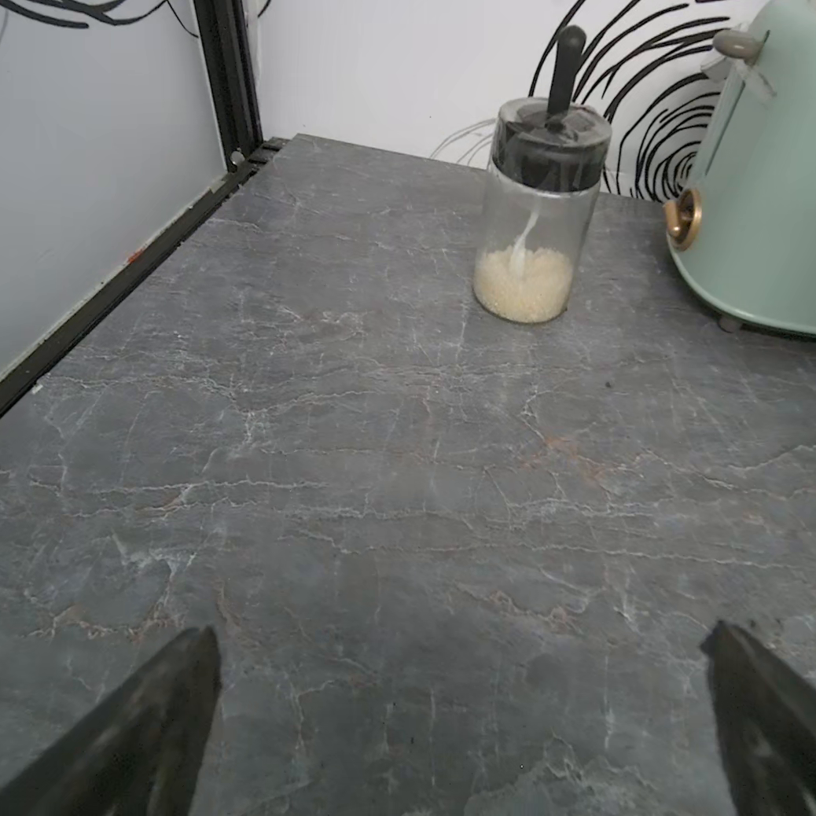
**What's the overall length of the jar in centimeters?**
11.4

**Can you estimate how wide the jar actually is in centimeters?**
6.0

